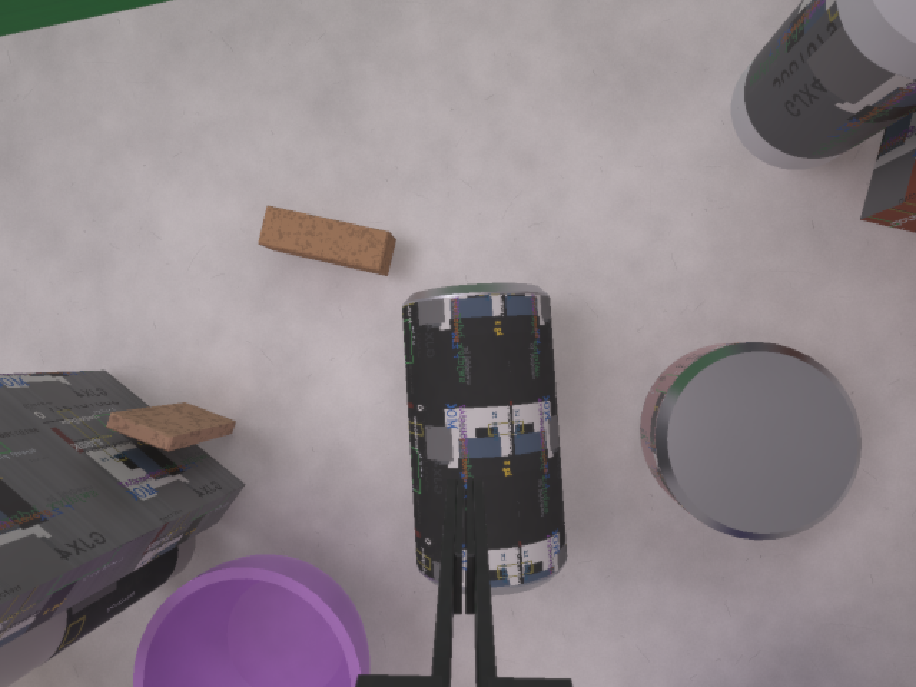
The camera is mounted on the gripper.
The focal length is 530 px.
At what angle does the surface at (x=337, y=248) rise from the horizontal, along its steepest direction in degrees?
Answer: 0
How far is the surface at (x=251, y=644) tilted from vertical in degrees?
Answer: 90
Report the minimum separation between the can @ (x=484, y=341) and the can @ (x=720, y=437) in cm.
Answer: 4.2
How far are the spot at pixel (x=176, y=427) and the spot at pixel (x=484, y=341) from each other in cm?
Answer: 14.8
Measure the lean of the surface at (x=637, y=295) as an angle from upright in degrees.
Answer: 90
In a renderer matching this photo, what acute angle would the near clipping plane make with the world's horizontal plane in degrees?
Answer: 5
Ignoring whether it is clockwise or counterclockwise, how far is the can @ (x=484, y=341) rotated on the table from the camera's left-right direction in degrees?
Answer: 87
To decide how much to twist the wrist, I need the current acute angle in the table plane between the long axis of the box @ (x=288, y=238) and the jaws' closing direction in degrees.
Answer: 12
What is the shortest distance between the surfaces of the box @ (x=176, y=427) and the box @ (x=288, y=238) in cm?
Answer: 9.2
